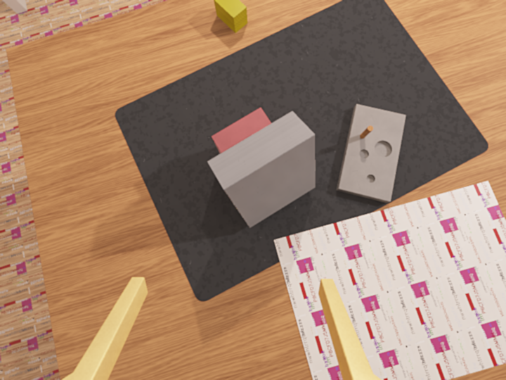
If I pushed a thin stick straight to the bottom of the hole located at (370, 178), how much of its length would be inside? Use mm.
4 mm
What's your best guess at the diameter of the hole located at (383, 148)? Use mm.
23 mm
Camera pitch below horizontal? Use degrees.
80°
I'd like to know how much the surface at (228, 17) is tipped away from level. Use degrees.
89°
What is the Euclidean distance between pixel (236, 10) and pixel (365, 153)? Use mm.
273 mm
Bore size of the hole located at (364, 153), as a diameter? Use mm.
13 mm
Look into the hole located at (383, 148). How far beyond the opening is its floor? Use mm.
4 mm
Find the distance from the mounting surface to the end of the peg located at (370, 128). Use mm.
27 mm
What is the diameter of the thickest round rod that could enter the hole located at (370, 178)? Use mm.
11 mm
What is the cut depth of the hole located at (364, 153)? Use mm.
3 mm
